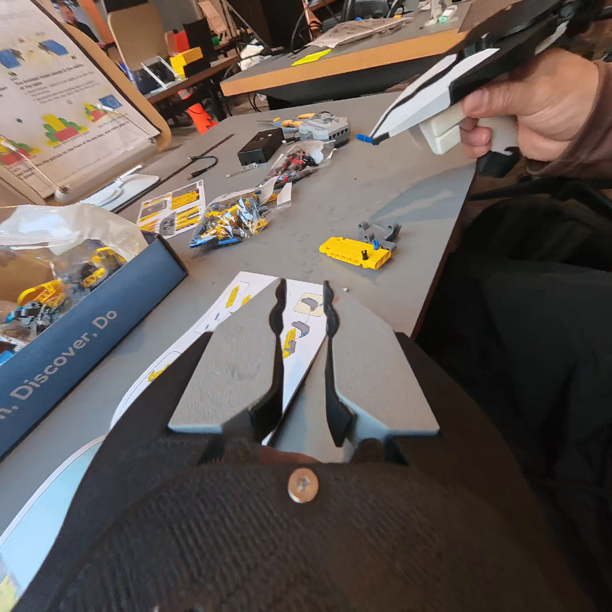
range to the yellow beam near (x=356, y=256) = 23.9cm.
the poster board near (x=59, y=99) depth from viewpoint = 43.6cm.
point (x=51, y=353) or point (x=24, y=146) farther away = Point (x=24, y=146).
